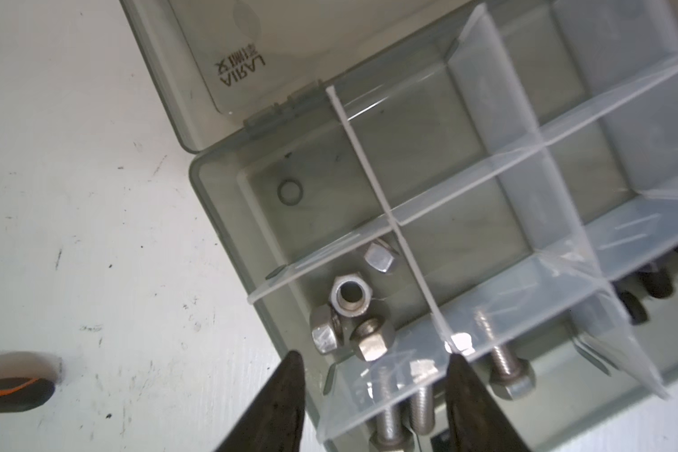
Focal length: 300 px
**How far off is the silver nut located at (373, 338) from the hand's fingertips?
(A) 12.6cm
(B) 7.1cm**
(B) 7.1cm

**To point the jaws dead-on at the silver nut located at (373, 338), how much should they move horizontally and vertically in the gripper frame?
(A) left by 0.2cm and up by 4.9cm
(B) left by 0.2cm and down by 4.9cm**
(B) left by 0.2cm and down by 4.9cm

